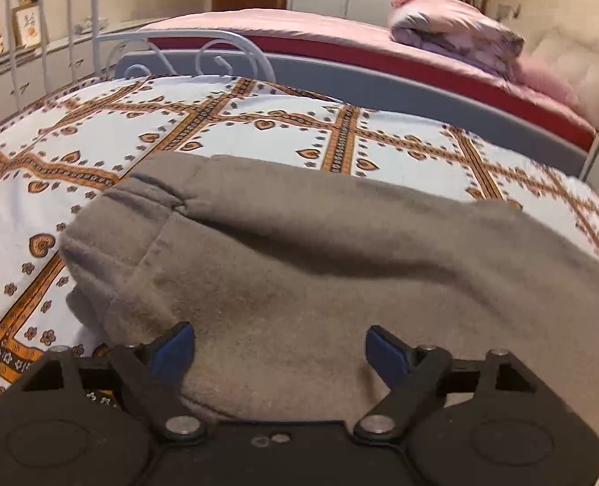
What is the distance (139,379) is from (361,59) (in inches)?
45.57

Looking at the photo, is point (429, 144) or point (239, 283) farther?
point (429, 144)

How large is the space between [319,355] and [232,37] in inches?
23.30

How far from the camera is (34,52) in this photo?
3.654 feet

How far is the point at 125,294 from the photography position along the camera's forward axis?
13.9 centimetres

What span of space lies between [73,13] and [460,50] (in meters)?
2.49

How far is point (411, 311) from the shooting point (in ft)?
0.65

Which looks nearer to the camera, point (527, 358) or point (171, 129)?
point (527, 358)

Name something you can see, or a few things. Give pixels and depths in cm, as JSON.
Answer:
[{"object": "pants", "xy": [312, 261], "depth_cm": 20.2}, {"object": "metal rail", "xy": [186, 34], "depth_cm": 56.1}]

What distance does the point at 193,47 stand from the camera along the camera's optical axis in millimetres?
997

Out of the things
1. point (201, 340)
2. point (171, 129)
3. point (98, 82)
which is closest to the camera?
point (201, 340)

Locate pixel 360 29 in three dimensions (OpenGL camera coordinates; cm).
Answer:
(28.1, 94.5, -122.8)

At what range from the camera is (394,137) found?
0.45 metres

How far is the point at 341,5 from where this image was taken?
2.97 m

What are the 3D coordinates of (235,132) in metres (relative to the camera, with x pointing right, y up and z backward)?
(-0.079, 0.138, -0.391)

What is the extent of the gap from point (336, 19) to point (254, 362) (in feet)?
6.58

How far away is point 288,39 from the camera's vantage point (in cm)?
98.0

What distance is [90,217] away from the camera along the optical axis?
6.49 inches
